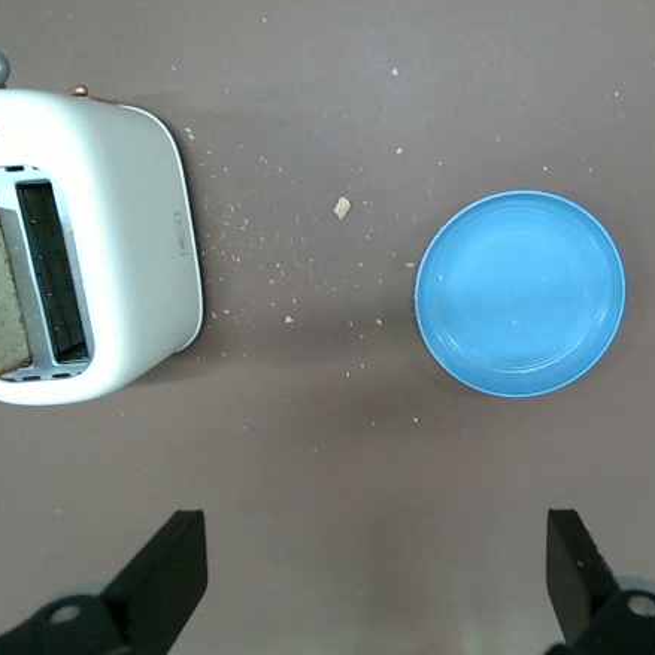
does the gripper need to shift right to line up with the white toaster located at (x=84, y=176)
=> no
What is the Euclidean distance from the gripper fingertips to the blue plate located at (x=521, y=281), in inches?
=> 16.6
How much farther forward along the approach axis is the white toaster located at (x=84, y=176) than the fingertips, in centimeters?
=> 23.5
